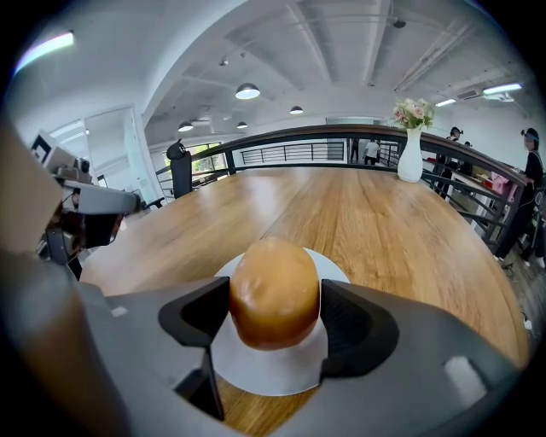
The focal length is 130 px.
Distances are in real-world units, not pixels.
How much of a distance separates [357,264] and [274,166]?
84.6 centimetres

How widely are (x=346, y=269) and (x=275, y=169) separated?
678 millimetres

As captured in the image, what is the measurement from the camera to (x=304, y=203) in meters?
0.30

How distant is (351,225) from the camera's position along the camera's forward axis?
211 mm

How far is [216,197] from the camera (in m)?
0.43

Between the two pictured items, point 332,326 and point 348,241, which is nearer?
point 332,326

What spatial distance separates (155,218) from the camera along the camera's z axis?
1.172 ft

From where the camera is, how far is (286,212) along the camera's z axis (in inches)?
11.00

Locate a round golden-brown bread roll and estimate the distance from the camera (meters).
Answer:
(275, 289), 0.072 meters

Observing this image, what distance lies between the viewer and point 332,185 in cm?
39.2

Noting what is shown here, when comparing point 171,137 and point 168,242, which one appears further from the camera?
point 171,137

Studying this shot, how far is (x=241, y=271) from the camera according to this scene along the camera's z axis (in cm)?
8.4

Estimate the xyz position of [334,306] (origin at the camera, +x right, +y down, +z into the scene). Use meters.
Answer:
(0.036, 0.054, 0.064)

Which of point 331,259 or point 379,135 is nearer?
point 331,259

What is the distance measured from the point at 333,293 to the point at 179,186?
1.61 m

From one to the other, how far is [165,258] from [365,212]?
405 millimetres

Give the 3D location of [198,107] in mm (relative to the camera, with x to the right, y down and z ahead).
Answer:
(-2839, -4083, 3551)

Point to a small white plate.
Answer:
(270,373)

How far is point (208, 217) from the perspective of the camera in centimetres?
30.7
